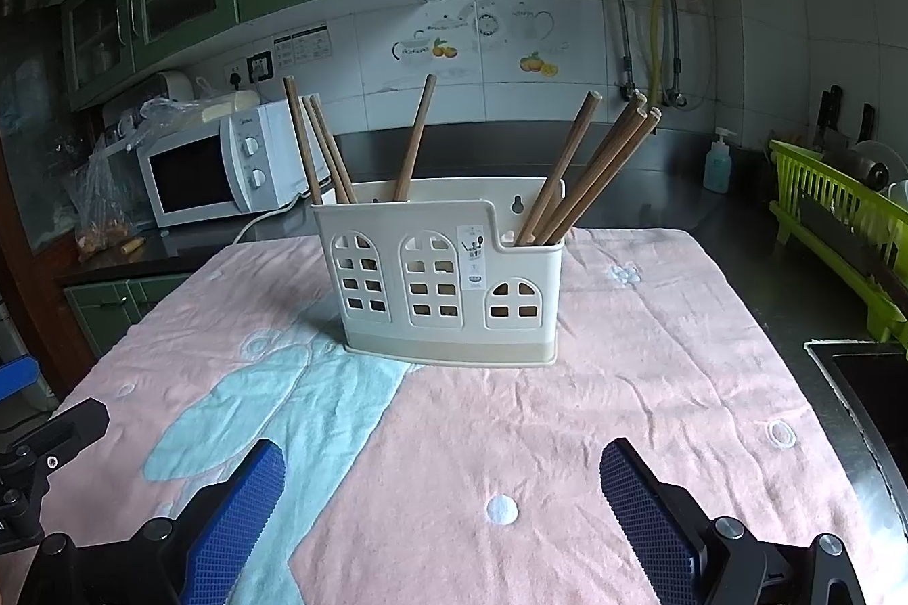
The vector from the soap bottle at pixel (716, 166) to the white microwave at pixel (239, 163) has a length of 110.4 centimeters.
Measured from the camera, the white microwave is 78.8 centimeters away.
The breadth of the white utensil holder is about 18.6 centimeters.
